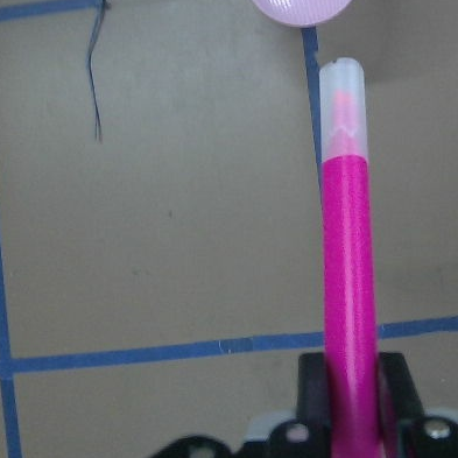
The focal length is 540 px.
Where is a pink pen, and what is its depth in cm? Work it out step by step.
Location: (346, 205)
Edges: (325, 265), (372, 264)
Span in pixels = sqrt((372 - 325)^2 + (265 - 264)^2) = 47 px
Physical span: about 1.4 cm
Distance from the camera = focal length * physical span / span in pixels = 540 * 1.4 / 47 = 16.1 cm
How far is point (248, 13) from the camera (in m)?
0.37
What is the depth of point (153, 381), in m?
0.37
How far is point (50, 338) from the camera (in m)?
0.38
